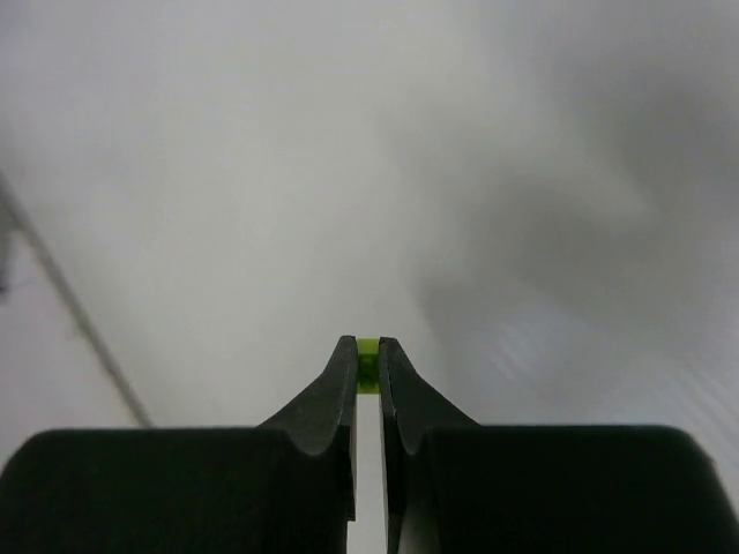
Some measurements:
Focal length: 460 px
Relative to the camera, the spot at x=297, y=191 sits at a depth of 0.226 metres.
Relative to the camera, the spot at x=249, y=74 sits at a depth of 0.226 metres.
Relative to the camera, the spot at x=95, y=74 sits at a depth of 0.297 metres.
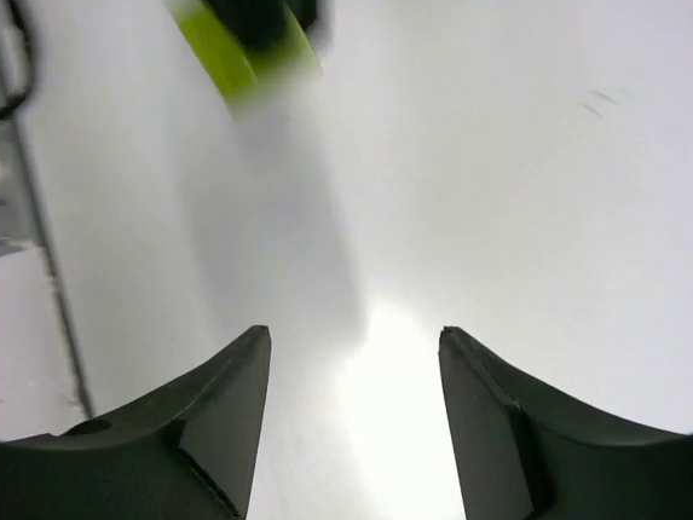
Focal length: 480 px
Relative to the camera, the spot at x=607, y=433 sits at a depth of 0.064 metres.
Relative to the camera, the spot at x=134, y=258 sits at a depth of 0.386 metres.
Relative to the camera, the spot at x=265, y=348 sits at a depth of 0.143 metres.
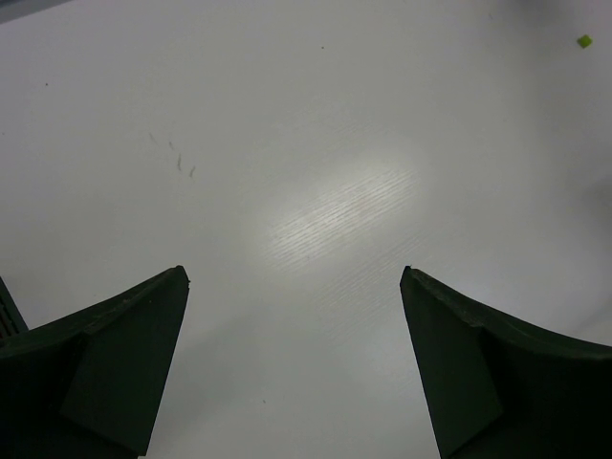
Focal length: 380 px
Relative to the camera, the spot at x=338, y=278 sits at a depth of 0.431 metres.
Relative to the camera, the spot at x=123, y=109 sits at a depth of 0.404 metres.
Relative to the camera, the spot at x=123, y=129 sits at a depth of 0.401 metres.
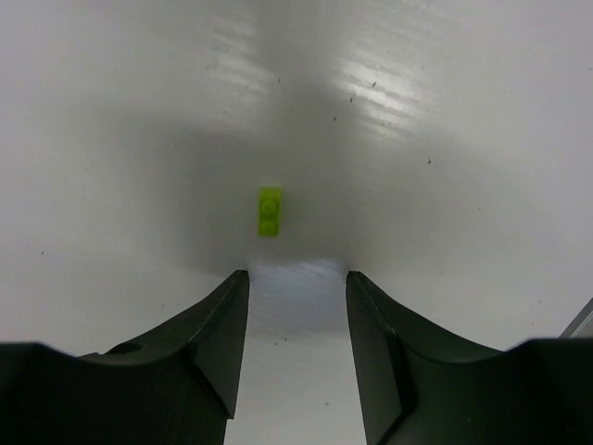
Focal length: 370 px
Relative to the camera, the spot at x=182, y=132 sits at a depth of 0.126 metres.
Relative to the camera, the spot at x=221, y=320 sits at a depth of 0.097 metres.
Relative to the camera, the spot at x=236, y=303 sits at a depth of 0.121 metres.
